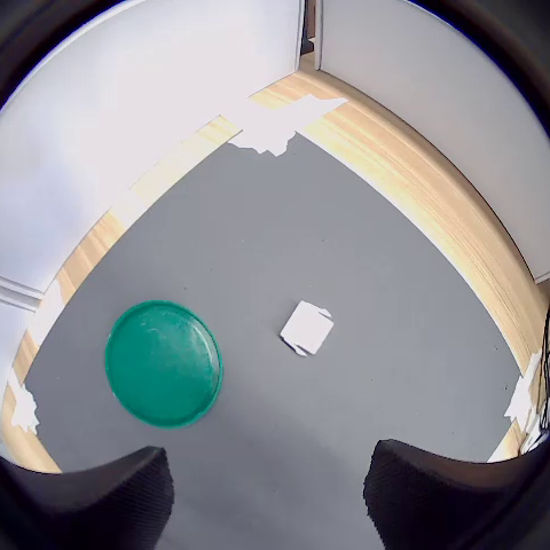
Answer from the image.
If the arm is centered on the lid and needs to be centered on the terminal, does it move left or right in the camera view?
right
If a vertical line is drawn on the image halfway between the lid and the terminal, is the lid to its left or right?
left
